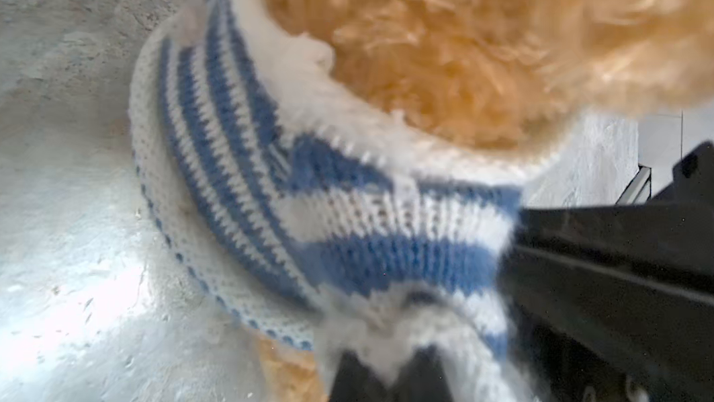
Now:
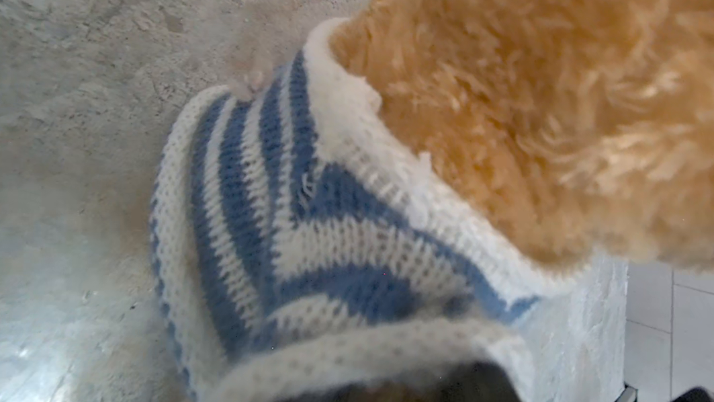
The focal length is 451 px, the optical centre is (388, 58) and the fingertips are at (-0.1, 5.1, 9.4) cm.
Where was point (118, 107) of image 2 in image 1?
[109, 48]
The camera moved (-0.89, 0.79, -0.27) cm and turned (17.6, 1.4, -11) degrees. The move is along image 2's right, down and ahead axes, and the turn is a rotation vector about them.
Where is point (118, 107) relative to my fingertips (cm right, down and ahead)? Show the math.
In image 1: (109, 48)
Lens distortion: small
Without the rotation = (109, 48) rotated by (-17.6, -1.4, 11) degrees = (81, 132)
Parallax in x = 81 - 118 = -37 px
Pixels from centre = 81 - 388 = -307 px
Depth = (focal length × move right - pixels from centre × move ahead) / parallax = (451 × (-0.89) - (-307) × (-0.27)) / (-37) = (-401.39 - 82.89) / (-37) = -484.28 / (-37) = 13.1 cm
Right of the camera = (x - centre x) × depth / focal length = (118 - 388) × 13.1 / 451 = -7.8 cm
Down from the camera = (y - centre y) × depth / focal length = (107 - 58) × 13.1 / 451 = 1.4 cm
Offset = (right, down, depth) - fingertips = (-7.8, 1.4, 13.1) - (-0.1, 5.1, 9.4) = (-7.7, -3.7, 3.7) cm
Would closing now pinch that exact spot? no
